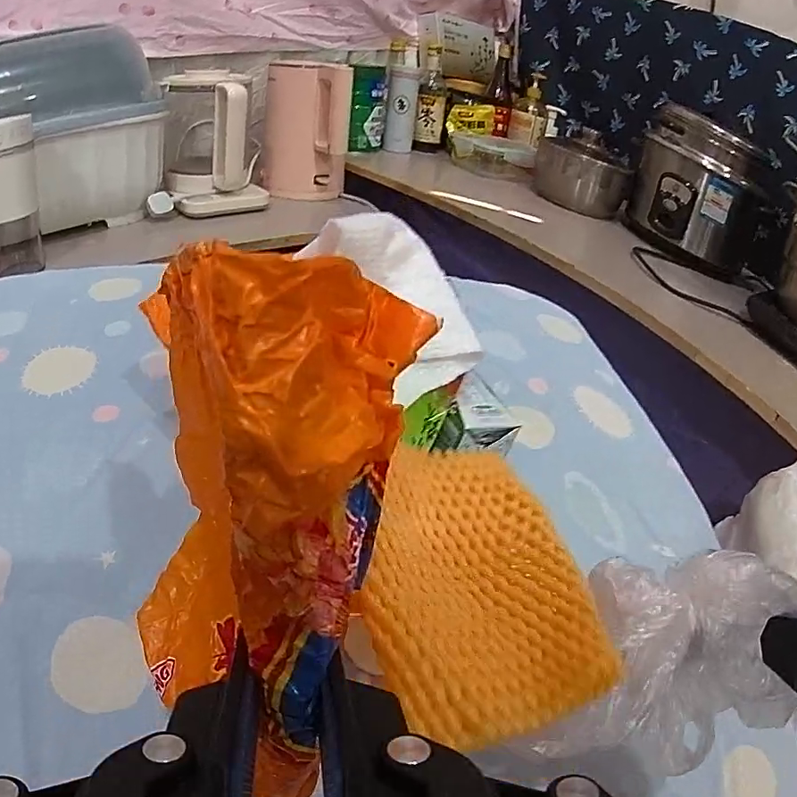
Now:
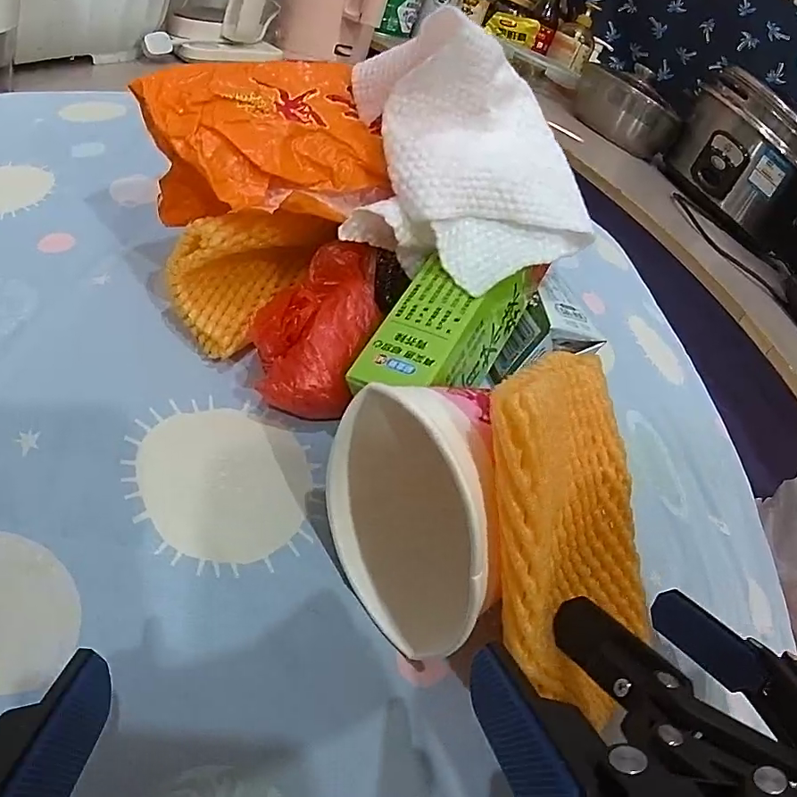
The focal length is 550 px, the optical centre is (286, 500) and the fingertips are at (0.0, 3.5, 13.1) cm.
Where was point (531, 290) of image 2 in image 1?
[448, 402]
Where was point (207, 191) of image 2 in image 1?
[205, 381]
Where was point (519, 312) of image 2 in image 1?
[439, 422]
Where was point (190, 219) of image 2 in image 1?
[196, 400]
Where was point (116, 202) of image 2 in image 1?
[146, 375]
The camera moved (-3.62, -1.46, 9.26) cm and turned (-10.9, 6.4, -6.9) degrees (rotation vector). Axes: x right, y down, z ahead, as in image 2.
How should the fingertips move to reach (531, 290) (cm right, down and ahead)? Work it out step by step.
Match in image 1: (448, 402)
Lens distortion: too large to triangulate
Depth by eye ~ 21.0 cm
Right of the camera ~ 10.7 cm
Down from the camera ~ -9.1 cm
From the fingertips = (right, down, depth) - fingertips = (10.7, -9.1, 21.0) - (0.0, 3.5, 13.1) = (10.7, -12.6, 7.9) cm
Would the fingertips close on that exact spot? no
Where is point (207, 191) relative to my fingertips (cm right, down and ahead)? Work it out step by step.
Match in image 1: (205, 381)
Lens distortion: too large to triangulate
Depth by eye ~ 17.8 cm
Right of the camera ~ -2.9 cm
Down from the camera ~ -11.4 cm
From the fingertips = (right, down, depth) - fingertips = (-2.9, -11.4, 17.8) - (0.0, 3.5, 13.1) = (-2.9, -14.9, 4.7) cm
Would the fingertips close on that exact spot? no
